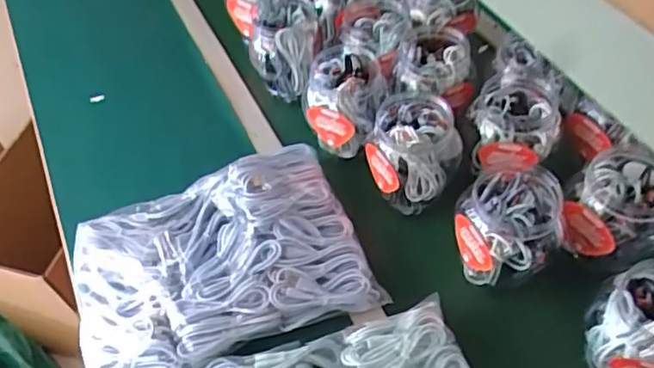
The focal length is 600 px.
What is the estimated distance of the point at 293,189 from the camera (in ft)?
2.557

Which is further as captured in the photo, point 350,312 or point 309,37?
point 309,37

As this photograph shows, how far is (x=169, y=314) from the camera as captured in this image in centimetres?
66.4

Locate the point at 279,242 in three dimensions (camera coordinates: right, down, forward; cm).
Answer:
(-5.7, 7.0, 71.3)

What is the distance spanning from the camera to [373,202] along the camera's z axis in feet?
2.741

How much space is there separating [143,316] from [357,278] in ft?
0.821

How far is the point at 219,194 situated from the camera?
2.563 ft

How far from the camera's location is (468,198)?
0.680 metres

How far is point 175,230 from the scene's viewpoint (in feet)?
2.543

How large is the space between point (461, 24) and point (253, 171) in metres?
0.384

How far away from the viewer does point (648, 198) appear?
0.648 metres

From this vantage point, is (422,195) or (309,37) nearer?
(422,195)

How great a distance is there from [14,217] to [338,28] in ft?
2.571

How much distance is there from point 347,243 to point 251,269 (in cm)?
11.9

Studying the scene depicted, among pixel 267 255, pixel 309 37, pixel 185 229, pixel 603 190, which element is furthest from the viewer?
pixel 309 37

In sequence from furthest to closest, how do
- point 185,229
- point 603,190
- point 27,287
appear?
point 27,287 > point 185,229 > point 603,190

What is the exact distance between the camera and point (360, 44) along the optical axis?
0.852 meters

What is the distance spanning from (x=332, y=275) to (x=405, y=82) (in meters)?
0.288

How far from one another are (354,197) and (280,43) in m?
0.247

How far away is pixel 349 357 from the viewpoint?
63.2cm

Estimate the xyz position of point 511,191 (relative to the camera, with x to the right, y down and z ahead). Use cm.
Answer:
(20.0, 0.8, 64.6)

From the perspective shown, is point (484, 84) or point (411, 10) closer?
point (484, 84)

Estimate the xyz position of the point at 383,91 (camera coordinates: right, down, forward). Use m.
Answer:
(0.073, -0.120, 0.773)
